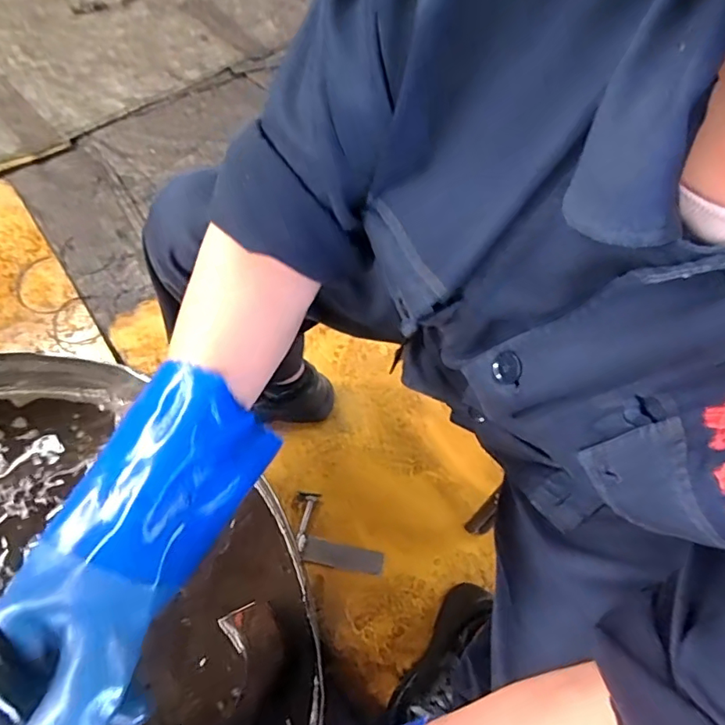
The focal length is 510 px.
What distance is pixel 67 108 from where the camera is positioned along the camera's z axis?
112.5 cm

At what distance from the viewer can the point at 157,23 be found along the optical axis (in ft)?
4.133

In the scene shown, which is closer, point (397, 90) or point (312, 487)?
point (397, 90)

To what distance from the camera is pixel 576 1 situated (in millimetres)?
198

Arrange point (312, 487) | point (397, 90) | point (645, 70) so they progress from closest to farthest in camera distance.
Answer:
point (645, 70), point (397, 90), point (312, 487)

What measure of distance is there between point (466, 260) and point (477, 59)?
9.4 cm

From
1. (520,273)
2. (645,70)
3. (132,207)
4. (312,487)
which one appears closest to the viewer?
(645,70)

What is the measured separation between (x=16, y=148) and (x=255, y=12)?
0.676 m

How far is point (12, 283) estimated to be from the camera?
95.0cm

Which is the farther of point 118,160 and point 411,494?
point 118,160

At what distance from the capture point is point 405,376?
521 mm

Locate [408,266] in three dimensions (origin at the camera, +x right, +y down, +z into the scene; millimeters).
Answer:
(28, -57, 308)

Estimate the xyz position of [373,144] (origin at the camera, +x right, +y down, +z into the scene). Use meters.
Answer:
(0.006, -0.115, 0.271)

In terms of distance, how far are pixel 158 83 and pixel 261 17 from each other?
343mm

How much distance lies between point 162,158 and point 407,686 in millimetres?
1076

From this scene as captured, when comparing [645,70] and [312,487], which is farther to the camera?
[312,487]

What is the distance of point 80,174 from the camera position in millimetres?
1063

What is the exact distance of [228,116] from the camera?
1.163m

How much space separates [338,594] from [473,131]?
2.224 feet

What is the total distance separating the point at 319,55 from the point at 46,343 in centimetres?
83.5

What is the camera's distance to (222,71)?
48.10 inches

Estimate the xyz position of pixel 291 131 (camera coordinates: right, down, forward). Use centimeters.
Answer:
(-4.0, -13.0, 29.1)

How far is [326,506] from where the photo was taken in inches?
31.97
